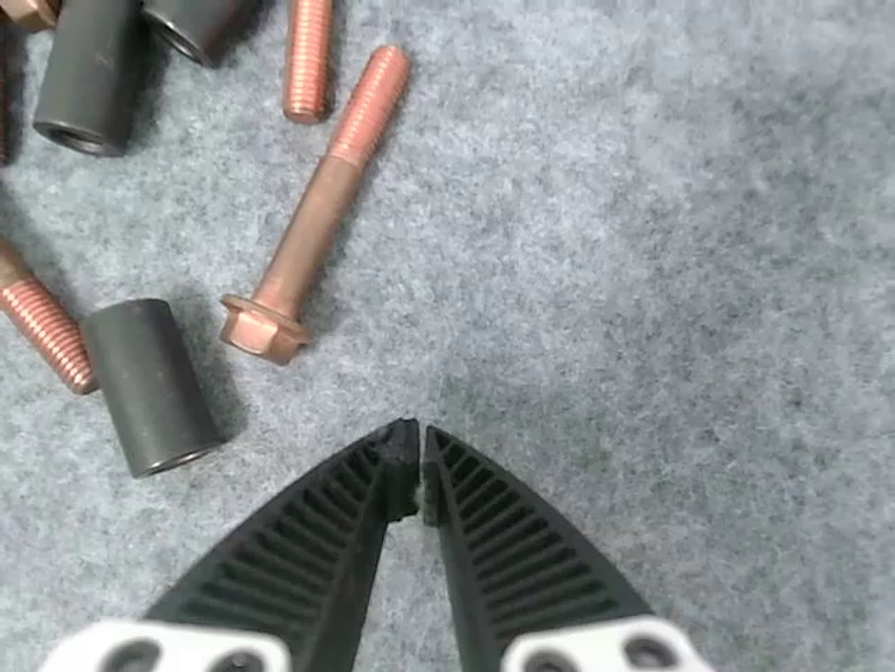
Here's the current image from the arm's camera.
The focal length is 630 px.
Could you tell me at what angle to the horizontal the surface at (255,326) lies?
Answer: Roughly 6°.
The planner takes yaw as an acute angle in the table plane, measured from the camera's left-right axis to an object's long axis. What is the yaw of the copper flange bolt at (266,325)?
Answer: Roughly 72°.
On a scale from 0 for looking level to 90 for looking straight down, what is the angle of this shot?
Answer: Roughly 83°.
